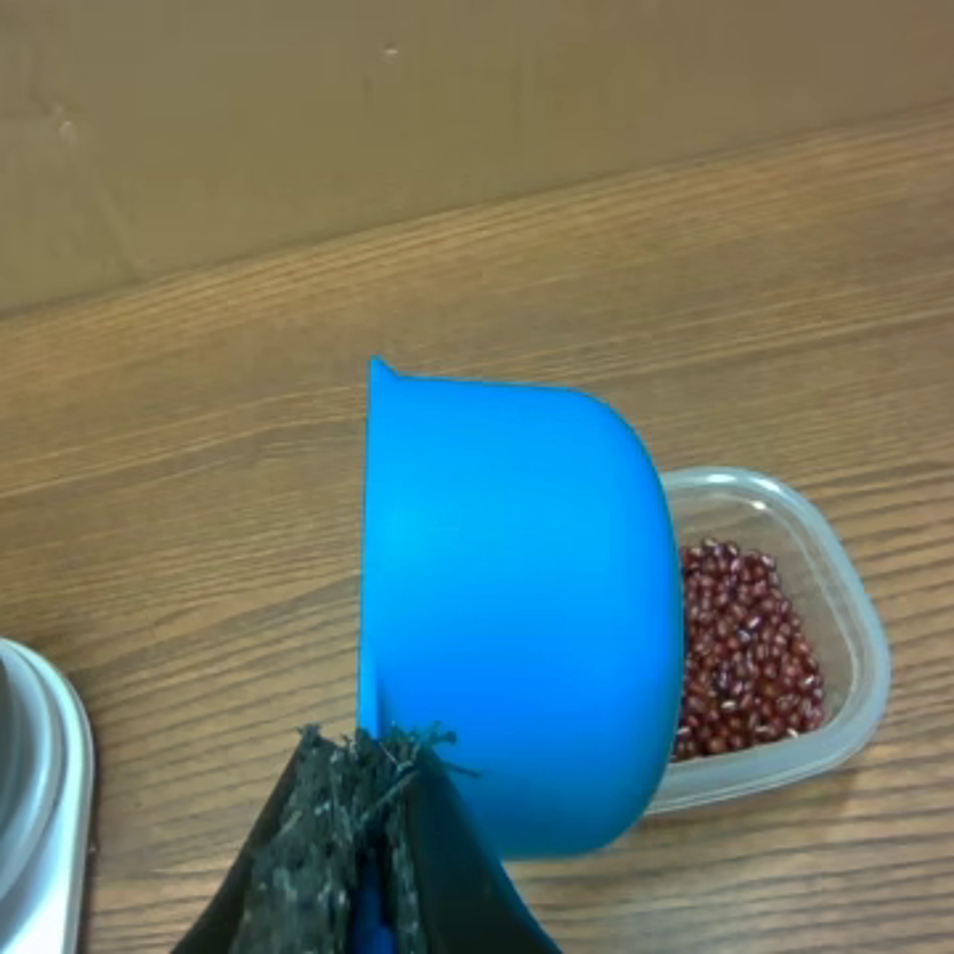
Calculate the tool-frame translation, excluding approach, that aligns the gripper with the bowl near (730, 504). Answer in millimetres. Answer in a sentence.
Go 130 millimetres to the right and 78 millimetres down.
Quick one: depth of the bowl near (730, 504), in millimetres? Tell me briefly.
Approximately 331 millimetres.
